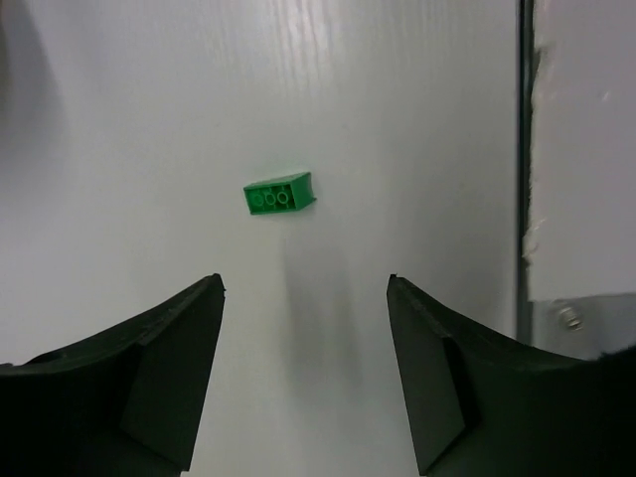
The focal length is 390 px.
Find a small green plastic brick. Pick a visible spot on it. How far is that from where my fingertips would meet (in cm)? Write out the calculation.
Where the fingertips would meet: pixel (304, 287), depth ≈ 14.9 cm
Small green plastic brick: pixel (281, 194), depth ≈ 20.0 cm
Forward = object depth - fingertip depth = 20.0 - 14.9 = 5.1 cm
Right of the fingertips ≈ -1.4 cm
Down from the fingertips ≈ -4.1 cm
Total distance = √(forward² + right² + down²) = √(5.1² + (-1.4)² + (-4.1)²) = 6.7 cm
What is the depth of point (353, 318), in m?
0.234
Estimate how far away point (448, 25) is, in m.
0.176
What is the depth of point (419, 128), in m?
0.193
